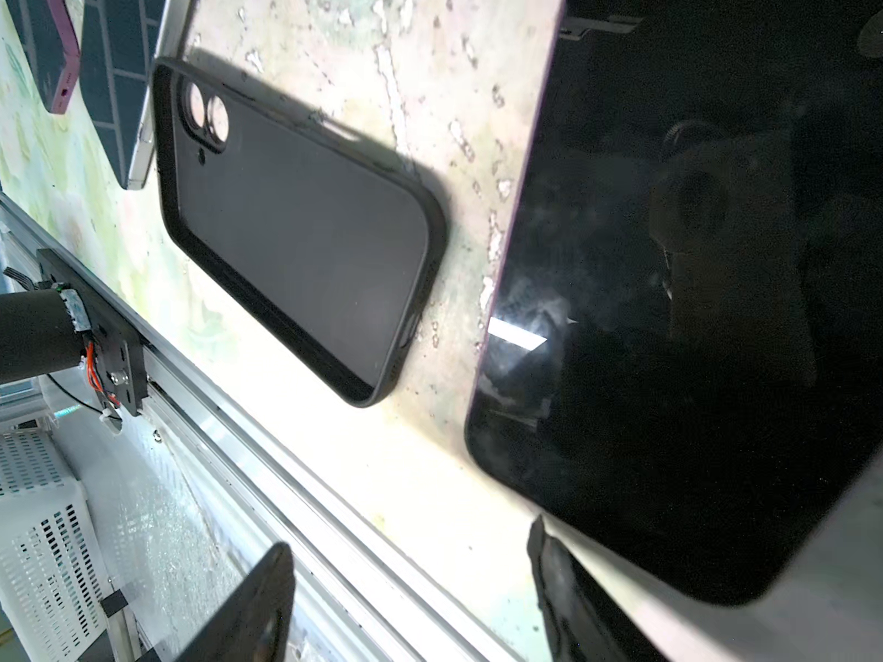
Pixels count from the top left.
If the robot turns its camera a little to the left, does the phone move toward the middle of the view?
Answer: No
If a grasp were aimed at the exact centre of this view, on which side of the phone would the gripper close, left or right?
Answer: Left
